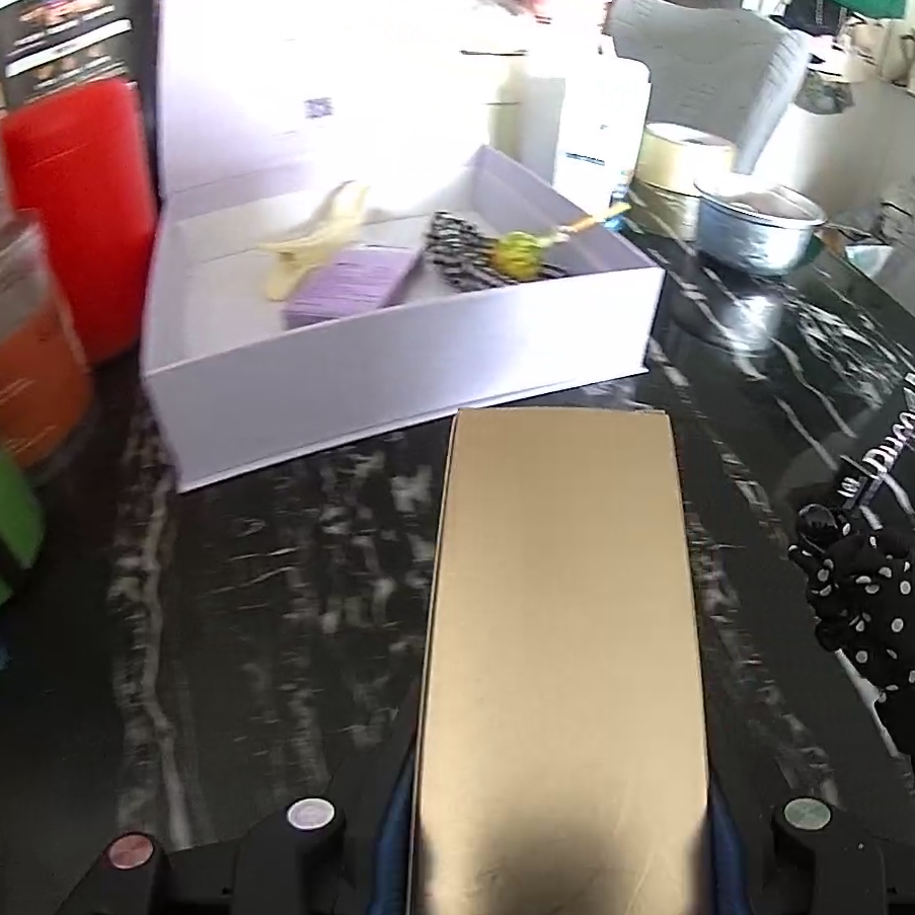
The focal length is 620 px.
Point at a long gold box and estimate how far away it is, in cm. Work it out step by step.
Pixel: (562, 659)
Endpoints: (426, 682), (701, 682)
Size in pixels = 701 − 426 = 275 px
Real size ≈ 4.3 cm
Distance = focal length × real size ÷ size in pixels = 620 × 4.3 ÷ 275 = 9.7 cm
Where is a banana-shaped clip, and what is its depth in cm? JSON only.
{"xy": [312, 238], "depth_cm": 32.2}
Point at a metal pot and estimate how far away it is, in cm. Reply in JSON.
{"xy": [758, 228], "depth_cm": 35.8}
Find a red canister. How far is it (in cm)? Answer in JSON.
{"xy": [79, 203], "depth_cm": 20.1}
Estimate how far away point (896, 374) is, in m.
0.345
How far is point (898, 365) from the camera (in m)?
0.353
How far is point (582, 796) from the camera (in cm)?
8.5
